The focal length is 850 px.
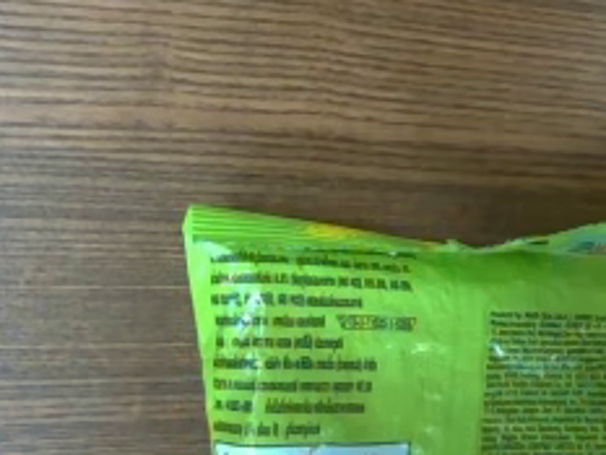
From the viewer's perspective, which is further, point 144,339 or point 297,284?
point 144,339

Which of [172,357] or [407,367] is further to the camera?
[172,357]

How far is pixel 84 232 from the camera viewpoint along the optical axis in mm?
220

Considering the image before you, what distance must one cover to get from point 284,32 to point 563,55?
8.1cm

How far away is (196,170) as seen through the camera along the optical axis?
0.731 ft

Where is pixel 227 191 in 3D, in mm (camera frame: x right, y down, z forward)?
(-19, -10, 225)

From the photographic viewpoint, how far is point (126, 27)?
21.7 centimetres

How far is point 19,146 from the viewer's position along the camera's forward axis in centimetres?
21.6

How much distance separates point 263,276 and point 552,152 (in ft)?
0.309

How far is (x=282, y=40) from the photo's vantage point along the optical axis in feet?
0.730

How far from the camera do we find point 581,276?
22.2 centimetres

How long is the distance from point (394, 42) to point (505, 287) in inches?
2.85

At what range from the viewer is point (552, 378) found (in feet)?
0.719

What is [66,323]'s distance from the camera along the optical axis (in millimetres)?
222

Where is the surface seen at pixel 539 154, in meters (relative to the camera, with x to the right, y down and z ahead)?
(0.068, -0.021, 0.237)

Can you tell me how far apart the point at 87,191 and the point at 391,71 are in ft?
0.277

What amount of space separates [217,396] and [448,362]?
5.6 cm

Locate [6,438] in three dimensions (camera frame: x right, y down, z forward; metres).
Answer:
(-0.072, 0.051, 0.223)

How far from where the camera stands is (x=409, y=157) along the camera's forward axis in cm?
23.1

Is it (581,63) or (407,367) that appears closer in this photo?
(407,367)

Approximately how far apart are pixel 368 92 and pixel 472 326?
0.068 metres
